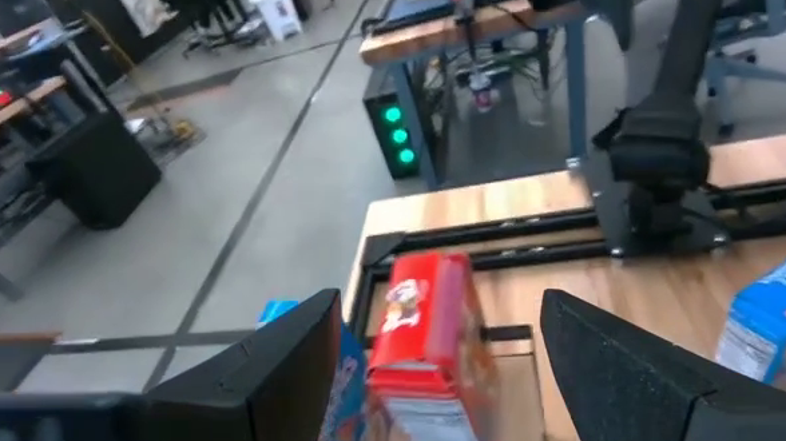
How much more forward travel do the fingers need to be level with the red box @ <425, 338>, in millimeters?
Around 65 mm forward.
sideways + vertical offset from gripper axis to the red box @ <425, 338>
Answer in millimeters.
Move 3 mm left and 51 mm down.
